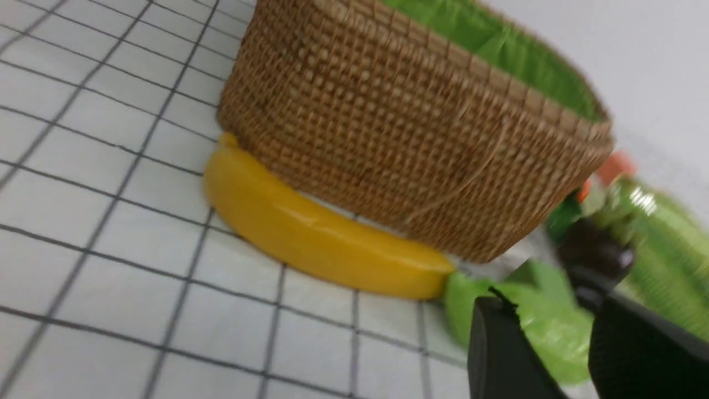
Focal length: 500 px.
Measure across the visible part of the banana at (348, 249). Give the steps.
Real size ≈ 16.0 cm
Edge pixels: (205, 169), (434, 298)
Size in the image = √((434 − 205)² + (298 − 169)²) = 263 px
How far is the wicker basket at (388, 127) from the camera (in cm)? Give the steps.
Real size ≈ 23.4 cm
Edge pixels: (238, 55), (571, 191)
Size in the image = √((571 − 238)² + (191 − 55)²) = 360 px
Depth = focal length × real size / size in the image = 500 × 23.4 / 360 = 32.5 cm
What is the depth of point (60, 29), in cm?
34.1
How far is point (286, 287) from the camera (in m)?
0.293
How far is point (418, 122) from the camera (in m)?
0.296
